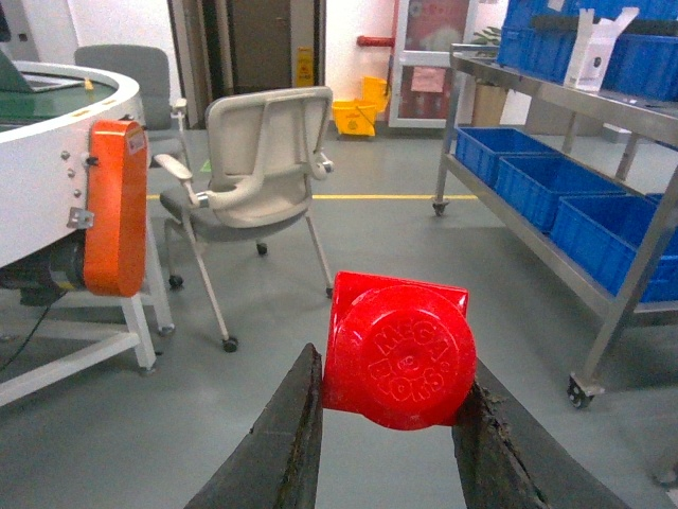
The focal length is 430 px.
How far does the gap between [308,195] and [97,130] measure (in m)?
0.722

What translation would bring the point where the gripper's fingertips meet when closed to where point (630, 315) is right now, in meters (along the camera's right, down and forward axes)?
(0.790, 0.114, 1.070)

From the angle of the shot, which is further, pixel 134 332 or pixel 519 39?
pixel 519 39

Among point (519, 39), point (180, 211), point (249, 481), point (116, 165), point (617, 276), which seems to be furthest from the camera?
point (519, 39)

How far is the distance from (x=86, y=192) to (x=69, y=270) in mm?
196

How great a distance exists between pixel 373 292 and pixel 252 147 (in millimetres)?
1255

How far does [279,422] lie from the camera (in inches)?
2.81

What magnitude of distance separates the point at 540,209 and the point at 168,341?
146.0 centimetres

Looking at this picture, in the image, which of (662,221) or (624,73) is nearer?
(662,221)

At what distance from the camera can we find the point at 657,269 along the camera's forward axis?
1155mm

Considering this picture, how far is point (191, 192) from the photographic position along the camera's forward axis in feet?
4.151

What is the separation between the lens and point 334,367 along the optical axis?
8.2cm

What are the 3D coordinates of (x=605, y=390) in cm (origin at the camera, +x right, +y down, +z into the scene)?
(82.8, 39.4, 133.4)

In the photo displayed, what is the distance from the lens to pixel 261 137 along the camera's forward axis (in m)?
1.231

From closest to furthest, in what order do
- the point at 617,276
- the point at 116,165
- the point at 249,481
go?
1. the point at 249,481
2. the point at 116,165
3. the point at 617,276

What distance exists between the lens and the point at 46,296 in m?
1.121

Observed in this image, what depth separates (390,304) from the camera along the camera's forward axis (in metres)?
0.080

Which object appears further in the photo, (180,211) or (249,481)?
(180,211)

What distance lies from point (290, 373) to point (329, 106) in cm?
141.8

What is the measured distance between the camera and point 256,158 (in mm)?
1267

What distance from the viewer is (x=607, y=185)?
168.4cm

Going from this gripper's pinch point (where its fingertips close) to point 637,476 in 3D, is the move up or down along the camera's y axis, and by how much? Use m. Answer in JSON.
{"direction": "down", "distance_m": 0.563}

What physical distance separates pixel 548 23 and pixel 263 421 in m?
1.958

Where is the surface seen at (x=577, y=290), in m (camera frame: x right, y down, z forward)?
(0.744, 0.076, 1.340)

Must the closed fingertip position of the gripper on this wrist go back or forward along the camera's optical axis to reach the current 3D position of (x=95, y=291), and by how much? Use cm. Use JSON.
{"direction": "forward", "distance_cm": 95.9}

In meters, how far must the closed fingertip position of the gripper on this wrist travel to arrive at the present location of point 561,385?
1.596

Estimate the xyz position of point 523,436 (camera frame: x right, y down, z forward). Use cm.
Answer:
(3.0, 2.8, 7.1)
